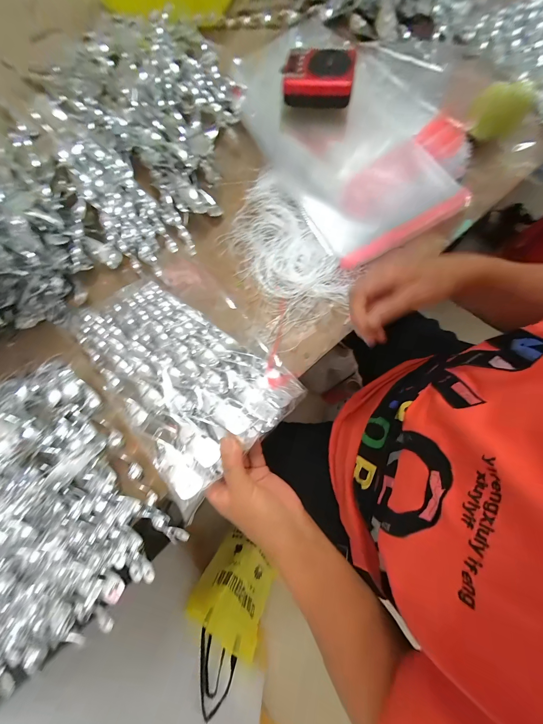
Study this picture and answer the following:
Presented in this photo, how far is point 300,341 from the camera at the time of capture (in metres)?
0.378

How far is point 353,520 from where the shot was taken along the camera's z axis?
0.336 m

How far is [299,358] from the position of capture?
1.216ft

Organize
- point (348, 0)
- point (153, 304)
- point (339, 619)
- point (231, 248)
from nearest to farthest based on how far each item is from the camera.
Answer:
point (339, 619)
point (153, 304)
point (231, 248)
point (348, 0)

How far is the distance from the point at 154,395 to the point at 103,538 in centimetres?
19.2

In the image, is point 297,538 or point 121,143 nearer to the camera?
point 297,538

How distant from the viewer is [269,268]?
1.332 ft

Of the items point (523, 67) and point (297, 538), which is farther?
point (523, 67)

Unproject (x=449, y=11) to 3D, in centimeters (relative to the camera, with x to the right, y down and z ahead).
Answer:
(37.5, -73.7, 54.9)

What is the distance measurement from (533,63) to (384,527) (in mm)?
805

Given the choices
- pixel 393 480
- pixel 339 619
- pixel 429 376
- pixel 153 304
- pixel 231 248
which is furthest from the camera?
pixel 231 248

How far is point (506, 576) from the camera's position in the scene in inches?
6.19

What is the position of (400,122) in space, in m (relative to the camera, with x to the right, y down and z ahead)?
(0.230, -0.427, 0.465)

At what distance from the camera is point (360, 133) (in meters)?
0.503

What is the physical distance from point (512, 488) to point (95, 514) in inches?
16.50

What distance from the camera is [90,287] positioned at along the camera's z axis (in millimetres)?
424

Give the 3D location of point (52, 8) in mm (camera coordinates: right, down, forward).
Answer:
(-455, -736, 543)

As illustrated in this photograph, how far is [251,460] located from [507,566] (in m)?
0.227

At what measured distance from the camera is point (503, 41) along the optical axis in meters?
0.484

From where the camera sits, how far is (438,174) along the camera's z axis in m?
0.412

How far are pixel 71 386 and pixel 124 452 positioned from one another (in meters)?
0.115

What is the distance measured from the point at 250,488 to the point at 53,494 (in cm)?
25.7

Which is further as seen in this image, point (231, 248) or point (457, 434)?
point (231, 248)
